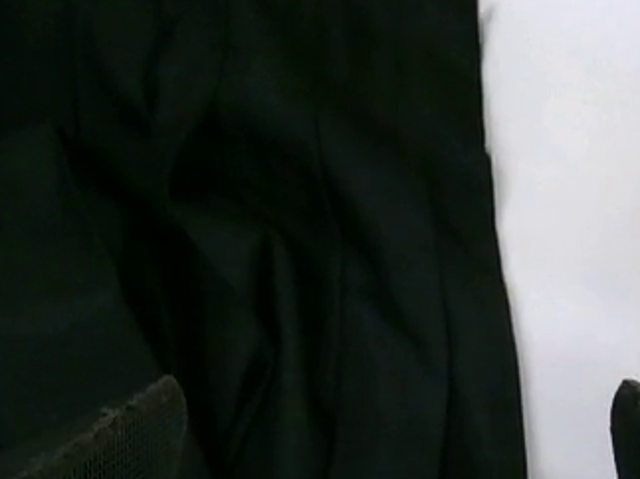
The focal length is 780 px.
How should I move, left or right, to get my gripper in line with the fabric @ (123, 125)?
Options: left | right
left
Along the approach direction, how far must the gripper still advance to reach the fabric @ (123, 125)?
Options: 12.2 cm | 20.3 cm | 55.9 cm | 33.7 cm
20.3 cm
